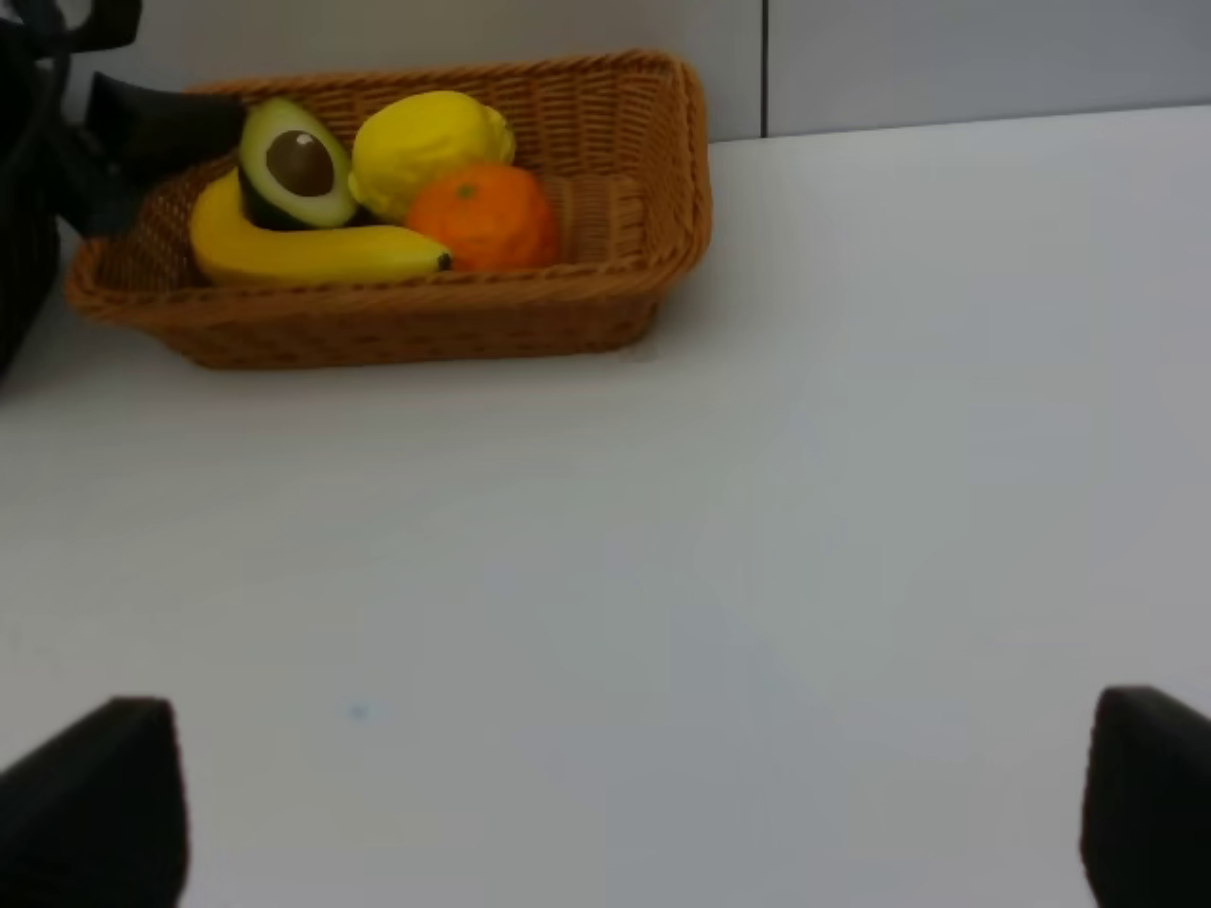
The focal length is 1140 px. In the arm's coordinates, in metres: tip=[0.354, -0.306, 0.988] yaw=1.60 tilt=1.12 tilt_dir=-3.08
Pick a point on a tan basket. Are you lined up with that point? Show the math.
Tan basket: at (398, 313)
Where the gripper would land, going straight down: below the picture
Gap right in the picture ≈ -0.109 m
Gap up in the picture ≈ 0.327 m
Picture right, in the arm's axes = (cos(yaw), sin(yaw)) = (cos(1.60), sin(1.60)) = (-0.029, 1.000)
Picture up, in the arm's axes = (-sin(yaw), cos(yaw)) = (-1.000, -0.029)
Move = gap right × picture right + gap up × picture up = -0.109 × (-0.029, 1.000) + 0.327 × (-1.000, -0.029) = (-0.324, -0.118) m
Target = tip + move = (0.354, -0.306) + (-0.324, -0.118) = (0.030, -0.424) m
Length of the move = √((-0.324)² + (-0.118)²) = 0.345 m
Lined up (within 0.02 m)? 0.345 ≥ 0.02, so no
